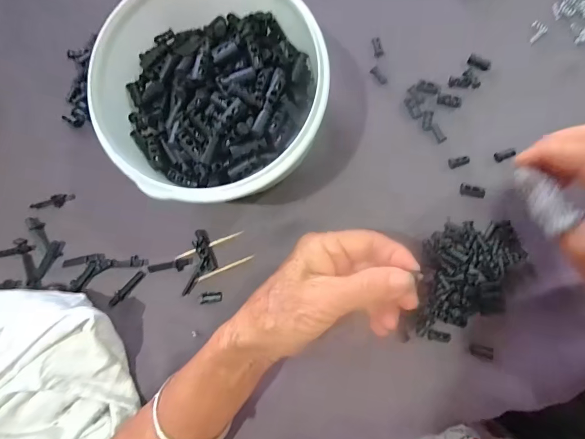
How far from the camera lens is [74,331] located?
28.6 cm

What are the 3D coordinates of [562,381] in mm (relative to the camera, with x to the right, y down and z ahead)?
(207, 124, 263)

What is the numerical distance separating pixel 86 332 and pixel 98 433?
8.9cm

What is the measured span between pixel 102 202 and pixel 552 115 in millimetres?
419

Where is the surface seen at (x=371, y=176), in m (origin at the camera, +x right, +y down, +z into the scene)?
(0.068, -0.037, 0.297)

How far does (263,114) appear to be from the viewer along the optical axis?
24.7cm

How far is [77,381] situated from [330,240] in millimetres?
223

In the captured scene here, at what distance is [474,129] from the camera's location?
11.13 inches

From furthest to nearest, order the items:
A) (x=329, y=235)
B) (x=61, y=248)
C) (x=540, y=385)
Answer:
(x=61, y=248), (x=540, y=385), (x=329, y=235)

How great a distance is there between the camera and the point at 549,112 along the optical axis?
27.2cm

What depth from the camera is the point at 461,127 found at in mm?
284

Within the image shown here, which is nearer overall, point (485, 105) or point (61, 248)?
point (485, 105)

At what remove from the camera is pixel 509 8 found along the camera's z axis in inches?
11.09

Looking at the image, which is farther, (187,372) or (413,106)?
(413,106)

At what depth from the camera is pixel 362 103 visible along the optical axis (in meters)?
0.302

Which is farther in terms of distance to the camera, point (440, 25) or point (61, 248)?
point (61, 248)

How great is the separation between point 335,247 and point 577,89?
24.4 cm

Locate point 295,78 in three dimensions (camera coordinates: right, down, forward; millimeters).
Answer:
(4, -109, 272)

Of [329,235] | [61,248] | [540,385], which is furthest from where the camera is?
[61,248]

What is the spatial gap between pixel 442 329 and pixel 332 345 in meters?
0.088

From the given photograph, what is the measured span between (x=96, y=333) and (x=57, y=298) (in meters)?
0.051

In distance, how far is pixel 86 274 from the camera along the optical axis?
0.325 meters

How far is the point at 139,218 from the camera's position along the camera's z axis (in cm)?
43.3
